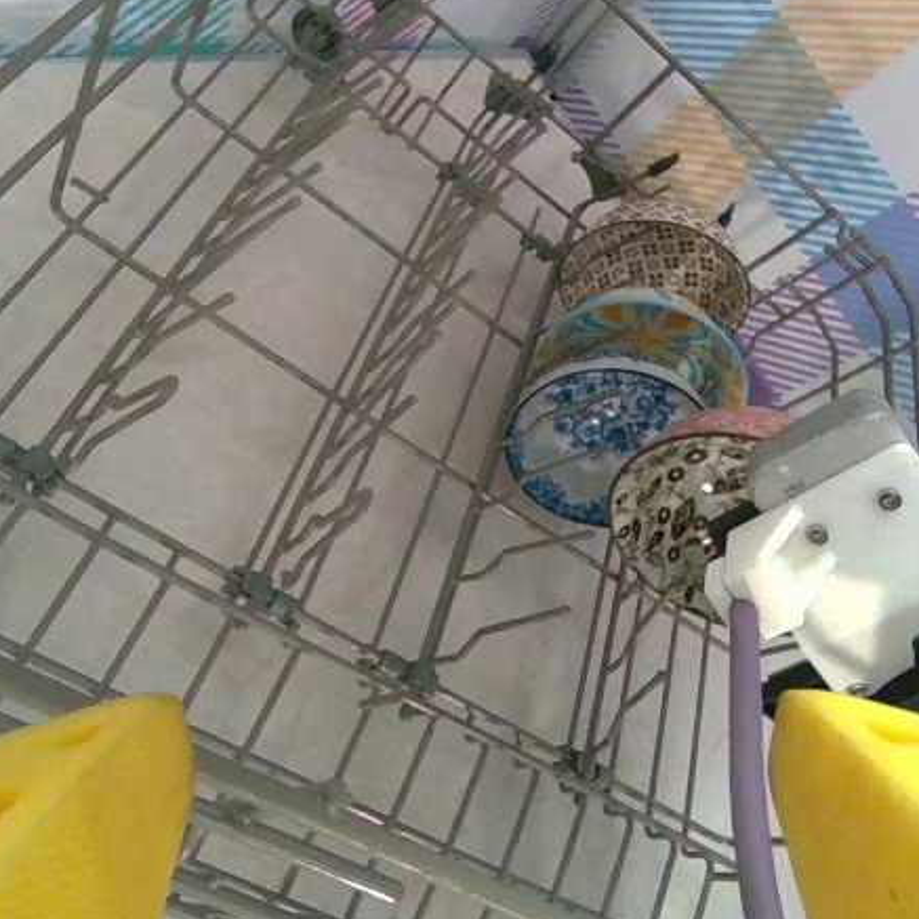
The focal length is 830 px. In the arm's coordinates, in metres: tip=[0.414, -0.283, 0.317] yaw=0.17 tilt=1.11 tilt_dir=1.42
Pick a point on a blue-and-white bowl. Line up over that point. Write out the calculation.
Blue-and-white bowl: pixel (591, 413)
Where the gripper would land: (46, 878)
Offset right in the picture: about 0.214 m
Offset up in the picture: about 0.233 m
Picture right, in the arm's axes = (cos(yaw), sin(yaw)) = (cos(0.17), sin(0.17)) = (0.986, 0.169)
Picture up, in the arm's axes = (-sin(yaw), cos(yaw)) = (-0.169, 0.986)
Move = offset right * picture right + offset up * picture up = 0.214 * (0.986, 0.169) + 0.233 * (-0.169, 0.986) = (0.172, 0.266) m
Goal = tip + move = (0.414, -0.283) + (0.172, 0.266) = (0.586, -0.017) m
Length of the move = sqrt(0.172^2 + 0.266^2) = 0.317 m
Lined up before the move (within 0.02 m)? 0.317 >= 0.02, so no
